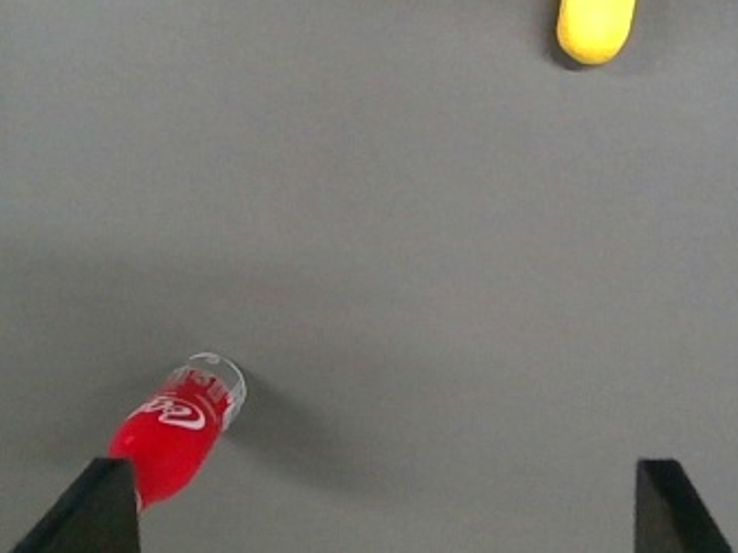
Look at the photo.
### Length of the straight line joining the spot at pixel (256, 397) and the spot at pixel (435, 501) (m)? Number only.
0.146

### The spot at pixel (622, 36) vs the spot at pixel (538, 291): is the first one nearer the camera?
yep

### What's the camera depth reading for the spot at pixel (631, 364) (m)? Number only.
0.601

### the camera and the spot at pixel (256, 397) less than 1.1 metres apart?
yep

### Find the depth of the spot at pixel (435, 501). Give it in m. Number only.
0.637

